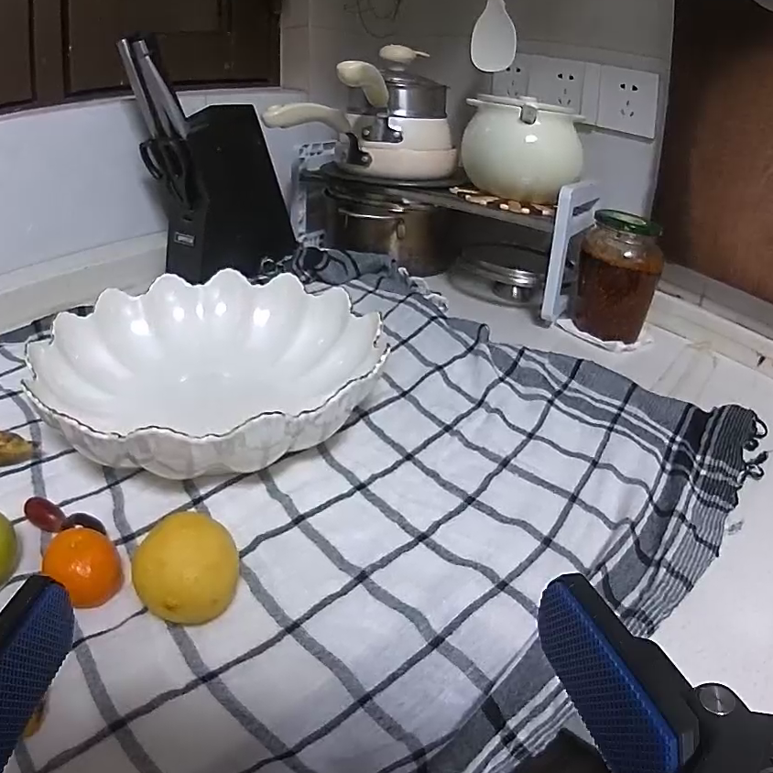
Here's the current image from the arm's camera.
Before I do anything, I need to know how wide the lemon seen at <187, 561> is. (Unit: cm) Reply in plain English. -> A grasp on the lemon seen at <187, 561> requires a jaw opening of about 5.3 cm.
I need to know which is nearer the camera, the wooden board seen at <742, 132> or the lemon seen at <187, 561>. Reply in plain English. -> Between the wooden board seen at <742, 132> and the lemon seen at <187, 561>, the one closer to the camera is the lemon.
Straight-line distance, the bowl seen at <223, 375> to the lemon seen at <187, 561> in cm? Reply in plain English. -> The lemon seen at <187, 561> lies at a distance from the bowl seen at <223, 375> of about 26.2 cm.
